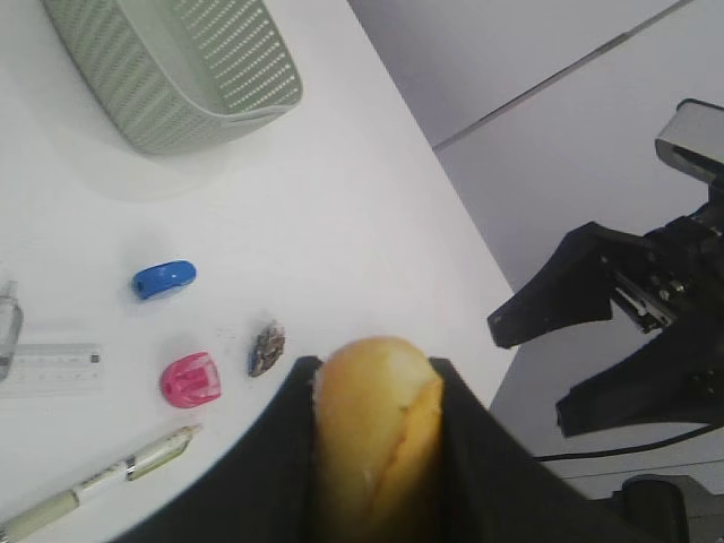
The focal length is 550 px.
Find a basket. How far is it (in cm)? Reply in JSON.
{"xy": [171, 102], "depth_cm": 39.8}
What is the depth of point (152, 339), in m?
0.405
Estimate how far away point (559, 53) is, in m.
0.834
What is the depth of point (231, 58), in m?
0.531
